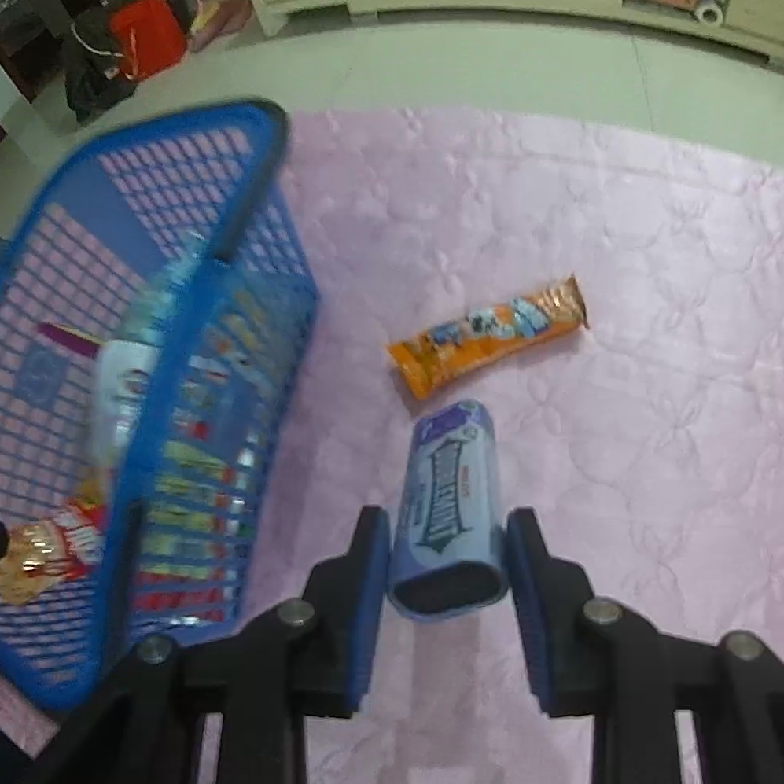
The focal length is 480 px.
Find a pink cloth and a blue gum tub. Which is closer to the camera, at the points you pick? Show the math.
Pink cloth: pixel (760, 374), depth: about 24.1 cm
Blue gum tub: pixel (449, 508), depth: about 11.3 cm
Comparison: 11.3 < 24.1
Closer to the camera: blue gum tub
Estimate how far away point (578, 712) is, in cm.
6.3
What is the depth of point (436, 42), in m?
1.035
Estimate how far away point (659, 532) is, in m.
0.218
